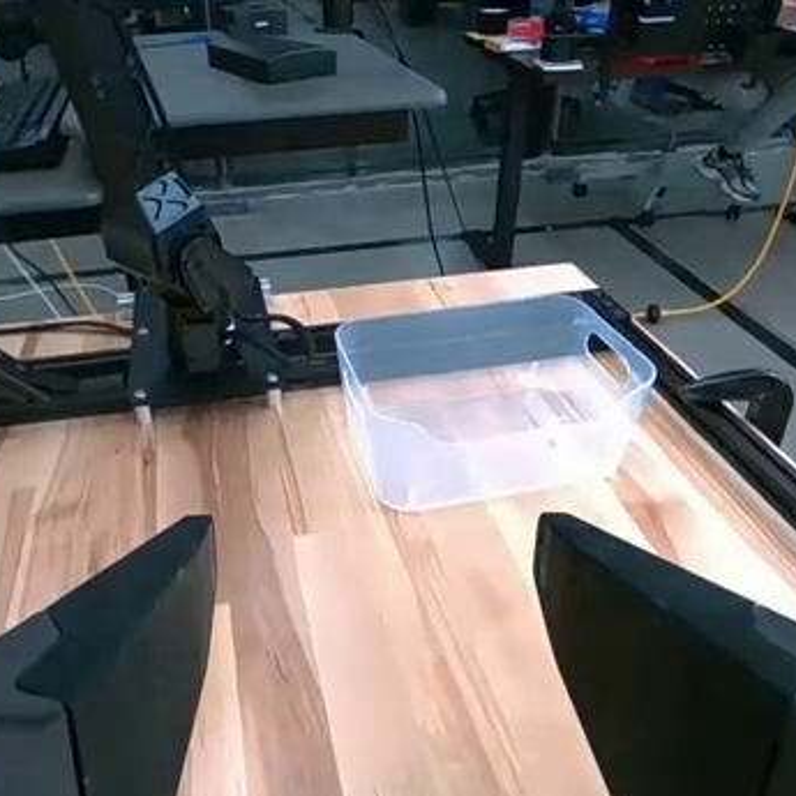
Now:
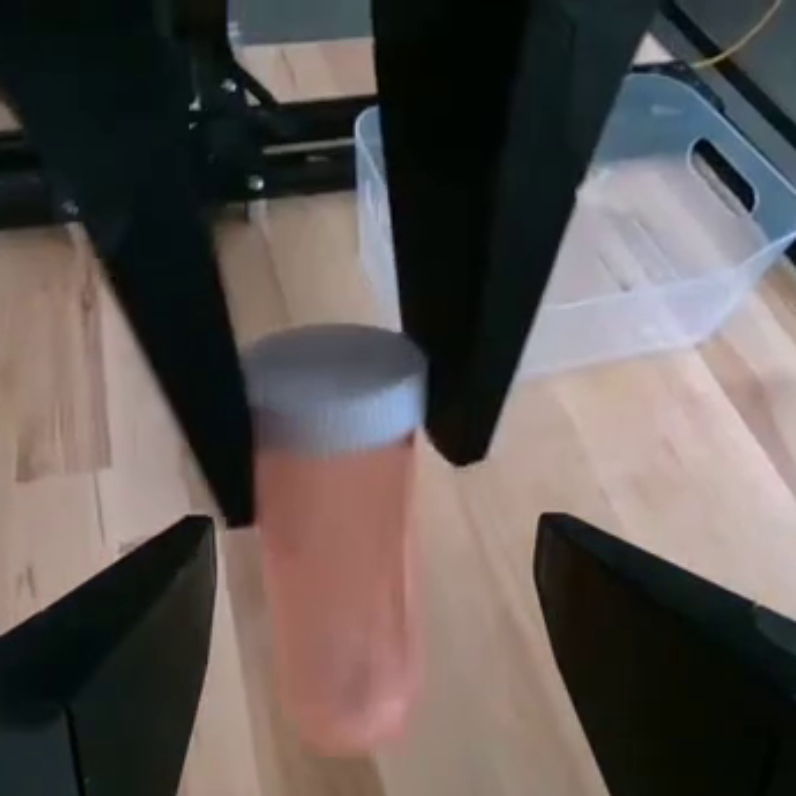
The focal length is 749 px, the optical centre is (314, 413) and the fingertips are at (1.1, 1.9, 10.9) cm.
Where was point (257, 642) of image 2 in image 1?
[249, 678]
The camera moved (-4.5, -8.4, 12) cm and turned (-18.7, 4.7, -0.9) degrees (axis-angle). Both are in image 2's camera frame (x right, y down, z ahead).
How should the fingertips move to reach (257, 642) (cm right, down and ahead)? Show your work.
Same point in image 1: (249, 678)
Lens distortion: small
Without the rotation = (249, 678) rotated by (18.7, -4.7, 0.9) degrees = (189, 423)
Shift in y = 423 - 642 = -219 px
Pixels from centre = 423 - 413 = 10 px
Depth = (focal length × move down - pixels from centre × move ahead) / shift = (749 × (-8.4) - 10 × 12) / (-219) = (-6291.6 - 120) / (-219) = -6411.6 / (-219) = 29.3 cm
Right of the camera = (x - centre x) × depth / focal length = (257 - 314) × 29.3 / 749 = -2.2 cm
Down from the camera = (y - centre y) × depth / focal length = (642 - 413) × 29.3 / 749 = 9.0 cm
From the fingertips = (right, down, depth) - fingertips = (-2.2, 9.0, 29.3) - (1.1, 1.9, 10.9) = (-3.3, 7.1, 18.4) cm
Between the fingers? no
